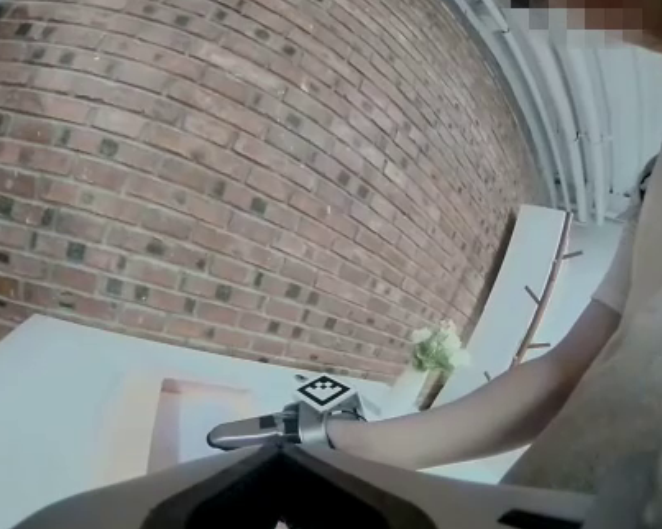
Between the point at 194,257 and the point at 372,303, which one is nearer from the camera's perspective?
the point at 194,257

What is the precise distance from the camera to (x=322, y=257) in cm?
73.9

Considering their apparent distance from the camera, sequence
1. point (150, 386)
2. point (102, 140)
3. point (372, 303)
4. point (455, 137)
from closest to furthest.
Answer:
point (150, 386)
point (102, 140)
point (372, 303)
point (455, 137)

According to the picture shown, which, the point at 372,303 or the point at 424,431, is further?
the point at 372,303

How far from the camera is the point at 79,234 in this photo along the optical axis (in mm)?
378

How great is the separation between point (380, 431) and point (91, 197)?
66.5 cm

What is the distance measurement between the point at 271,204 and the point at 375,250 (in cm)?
38.4

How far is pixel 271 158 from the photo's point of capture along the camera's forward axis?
0.60 meters

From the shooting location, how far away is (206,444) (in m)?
0.27

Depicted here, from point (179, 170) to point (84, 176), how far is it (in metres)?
0.21

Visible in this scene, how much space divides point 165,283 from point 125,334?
0.17 meters

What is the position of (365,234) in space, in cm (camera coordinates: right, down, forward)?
(10.9, -9.7, 81.4)

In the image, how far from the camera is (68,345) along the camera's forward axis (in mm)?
302

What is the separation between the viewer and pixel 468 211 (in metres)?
1.14

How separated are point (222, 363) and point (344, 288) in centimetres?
44.0

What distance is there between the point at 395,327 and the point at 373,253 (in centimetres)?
34.6

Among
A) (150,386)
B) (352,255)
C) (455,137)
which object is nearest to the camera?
(150,386)

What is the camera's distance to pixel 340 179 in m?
0.73

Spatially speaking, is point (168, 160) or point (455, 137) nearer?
point (168, 160)

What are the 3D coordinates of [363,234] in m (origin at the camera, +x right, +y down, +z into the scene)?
(0.103, -0.096, 0.809)

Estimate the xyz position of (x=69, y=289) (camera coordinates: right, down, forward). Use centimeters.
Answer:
(-57.3, 2.2, 37.1)

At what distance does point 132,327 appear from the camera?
462 mm

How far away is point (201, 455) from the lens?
246 millimetres
